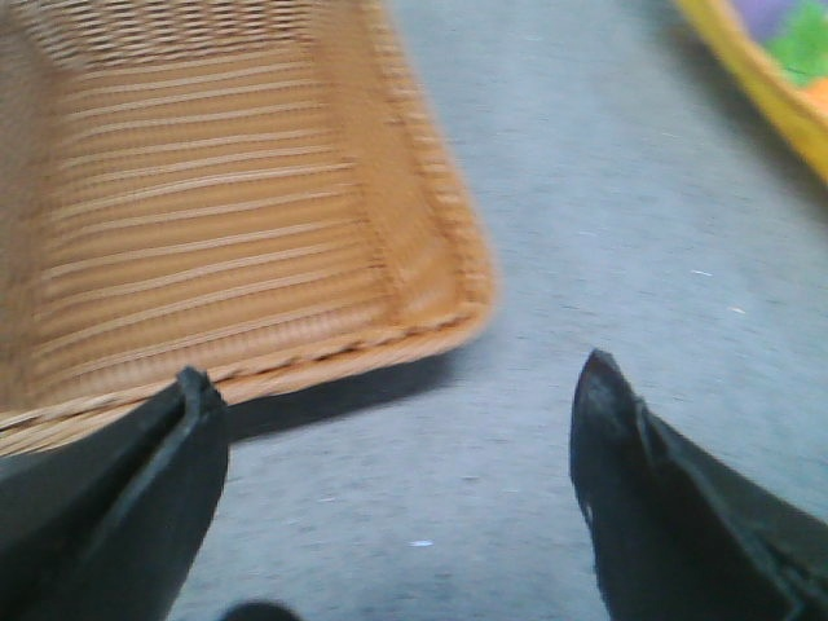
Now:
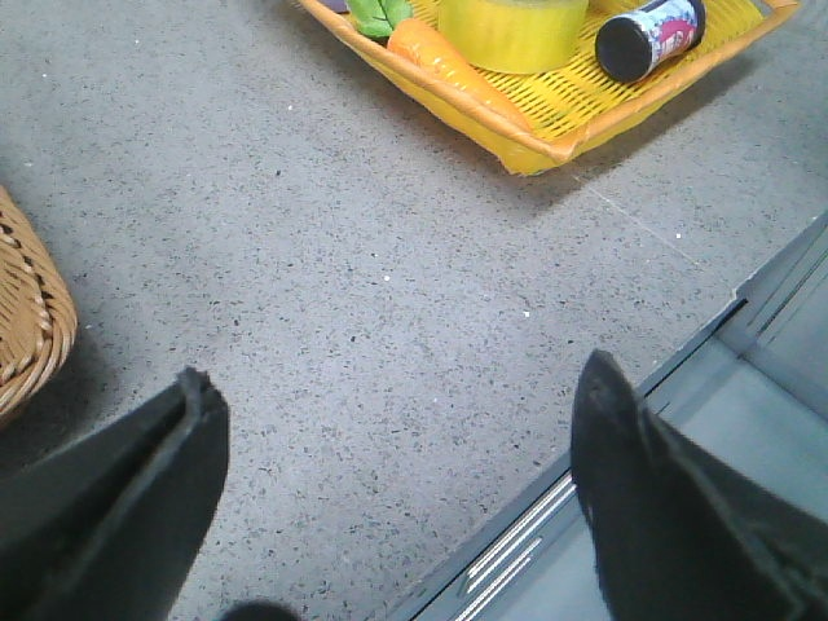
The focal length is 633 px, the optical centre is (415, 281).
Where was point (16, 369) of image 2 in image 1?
[447, 317]
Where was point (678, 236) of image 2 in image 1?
out of view
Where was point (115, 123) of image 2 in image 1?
[503, 109]
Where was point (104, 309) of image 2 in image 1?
hidden
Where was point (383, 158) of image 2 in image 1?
[761, 215]
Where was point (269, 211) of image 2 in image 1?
[634, 234]
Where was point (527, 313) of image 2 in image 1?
out of view
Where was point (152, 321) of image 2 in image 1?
[511, 304]
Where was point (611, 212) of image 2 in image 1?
out of view
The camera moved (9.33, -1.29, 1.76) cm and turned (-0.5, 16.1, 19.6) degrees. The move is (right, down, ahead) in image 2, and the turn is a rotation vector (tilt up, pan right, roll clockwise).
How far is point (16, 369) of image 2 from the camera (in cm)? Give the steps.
Match in image 1: (447, 317)
Lens distortion: small
With the camera's turn undone = (447, 317) rotated by (0.5, -16.1, -19.6) degrees = (280, 330)
Disparity in x = 280 − 16 = 264 px
Pixels from centre = 280 − 415 = -135 px
Depth = (focal length × move right − pixels from centre × move ahead) ÷ disparity = (633 × 9.33 − (-135) × 1.76) ÷ 264 = (5905.89 − (-237.6)) ÷ 264 = 6143.49 ÷ 264 = 23.3 cm
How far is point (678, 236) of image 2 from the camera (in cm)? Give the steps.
Match in image 1: out of view, so can't triangulate
Estimated depth ≈ 39.0 cm
